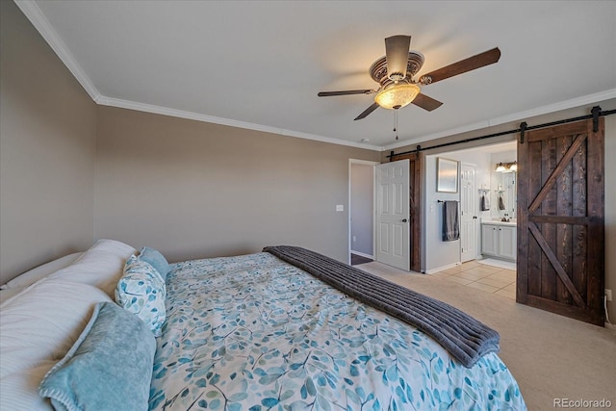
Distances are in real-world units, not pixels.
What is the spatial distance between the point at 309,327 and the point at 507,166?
6.21 m

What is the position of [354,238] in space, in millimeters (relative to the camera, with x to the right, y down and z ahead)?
(1176, 824, 5828)

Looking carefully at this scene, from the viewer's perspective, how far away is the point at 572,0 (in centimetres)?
137

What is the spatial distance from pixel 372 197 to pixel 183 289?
4.30 meters

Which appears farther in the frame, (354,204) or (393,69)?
(354,204)

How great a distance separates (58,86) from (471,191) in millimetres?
6419

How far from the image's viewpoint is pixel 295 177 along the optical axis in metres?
3.93

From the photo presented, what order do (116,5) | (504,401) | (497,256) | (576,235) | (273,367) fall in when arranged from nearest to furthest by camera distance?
1. (273,367)
2. (504,401)
3. (116,5)
4. (576,235)
5. (497,256)

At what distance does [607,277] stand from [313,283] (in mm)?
3198

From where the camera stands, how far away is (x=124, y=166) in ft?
8.95

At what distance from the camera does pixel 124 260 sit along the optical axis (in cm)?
159

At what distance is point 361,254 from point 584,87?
4263 mm

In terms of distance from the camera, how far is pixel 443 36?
1634 mm

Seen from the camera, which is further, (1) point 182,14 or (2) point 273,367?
(1) point 182,14

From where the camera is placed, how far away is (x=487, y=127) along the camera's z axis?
335 cm

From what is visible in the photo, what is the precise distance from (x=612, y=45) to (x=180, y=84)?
3602 millimetres

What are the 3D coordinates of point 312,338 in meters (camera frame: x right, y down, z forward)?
(0.02, 0.60, 1.05)

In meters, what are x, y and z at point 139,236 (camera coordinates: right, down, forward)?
(-2.04, 0.37, 2.80)

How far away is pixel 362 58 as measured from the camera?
1.87 metres

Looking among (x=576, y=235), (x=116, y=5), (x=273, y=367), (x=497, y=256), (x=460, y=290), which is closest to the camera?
(x=273, y=367)

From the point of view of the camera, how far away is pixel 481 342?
1054mm

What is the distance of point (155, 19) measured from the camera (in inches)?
59.9

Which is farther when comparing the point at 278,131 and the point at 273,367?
the point at 278,131
